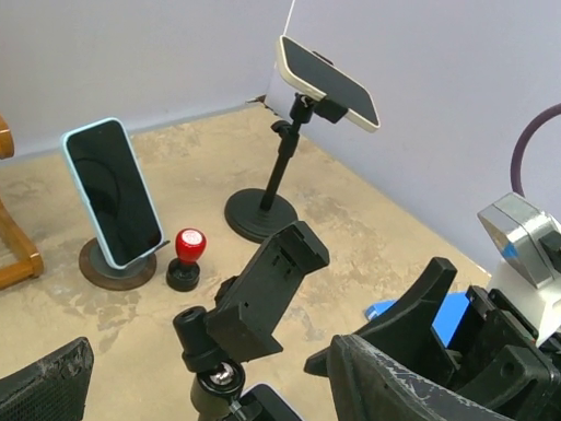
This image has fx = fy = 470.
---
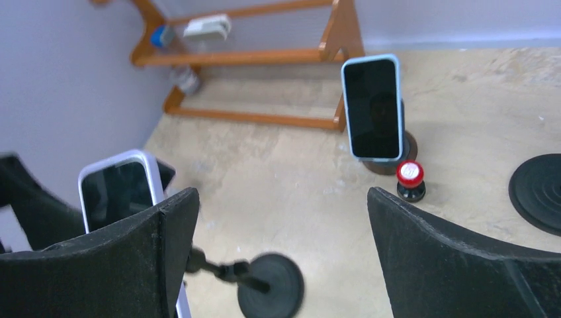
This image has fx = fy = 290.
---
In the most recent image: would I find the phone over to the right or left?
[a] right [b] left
[a]
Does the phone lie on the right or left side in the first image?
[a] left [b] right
[a]
